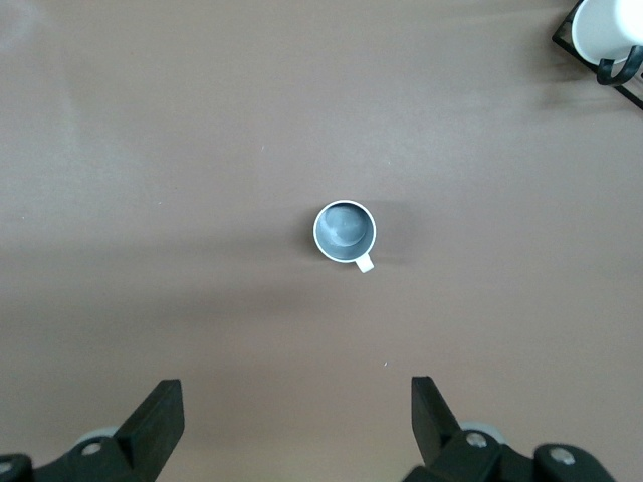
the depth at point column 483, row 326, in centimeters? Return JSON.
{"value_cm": 61.7}
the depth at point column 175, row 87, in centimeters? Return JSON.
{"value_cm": 58.1}
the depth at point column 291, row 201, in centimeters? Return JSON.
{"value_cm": 60.0}
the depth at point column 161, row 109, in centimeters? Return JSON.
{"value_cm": 58.7}
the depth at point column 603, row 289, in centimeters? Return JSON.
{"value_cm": 59.9}
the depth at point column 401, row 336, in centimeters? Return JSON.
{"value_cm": 62.5}
